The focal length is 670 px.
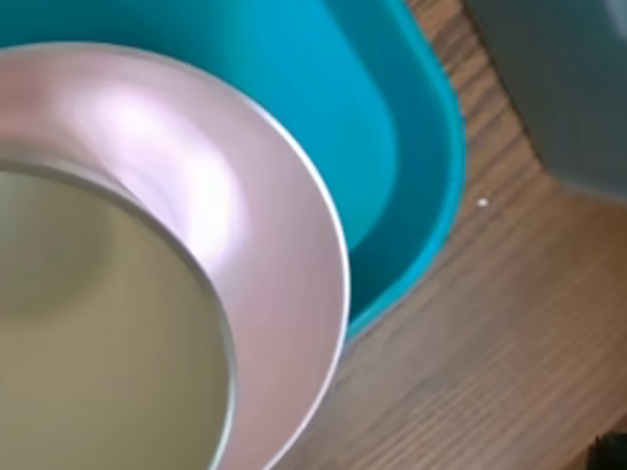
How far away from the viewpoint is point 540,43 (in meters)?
0.185

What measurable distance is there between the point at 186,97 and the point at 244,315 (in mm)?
57

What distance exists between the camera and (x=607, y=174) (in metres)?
0.204

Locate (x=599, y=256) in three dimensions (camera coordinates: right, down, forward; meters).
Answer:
(0.105, 0.008, 0.252)

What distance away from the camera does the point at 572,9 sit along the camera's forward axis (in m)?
0.166

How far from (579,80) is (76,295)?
0.469 ft

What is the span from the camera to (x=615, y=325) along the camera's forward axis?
26.7 centimetres

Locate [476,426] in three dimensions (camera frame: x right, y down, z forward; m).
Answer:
(0.062, 0.073, 0.258)

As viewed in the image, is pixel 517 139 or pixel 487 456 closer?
pixel 517 139

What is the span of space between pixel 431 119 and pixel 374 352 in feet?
0.274

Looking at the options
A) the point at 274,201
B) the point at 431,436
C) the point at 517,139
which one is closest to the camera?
the point at 274,201

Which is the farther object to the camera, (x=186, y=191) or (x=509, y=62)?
(x=509, y=62)

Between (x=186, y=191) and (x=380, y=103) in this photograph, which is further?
(x=380, y=103)

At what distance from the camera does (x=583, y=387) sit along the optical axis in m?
0.272

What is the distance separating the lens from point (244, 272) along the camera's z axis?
169 mm

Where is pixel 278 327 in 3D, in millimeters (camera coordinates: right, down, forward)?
(-9, 23, 166)

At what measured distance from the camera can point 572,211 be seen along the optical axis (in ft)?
0.790

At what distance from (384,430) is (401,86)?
0.124m

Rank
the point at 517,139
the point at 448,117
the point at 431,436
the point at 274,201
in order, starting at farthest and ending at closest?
the point at 431,436
the point at 517,139
the point at 448,117
the point at 274,201

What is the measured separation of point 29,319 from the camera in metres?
0.156

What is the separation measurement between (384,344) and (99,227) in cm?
11.2

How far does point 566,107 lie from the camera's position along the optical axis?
197 mm

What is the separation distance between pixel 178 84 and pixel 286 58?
46mm
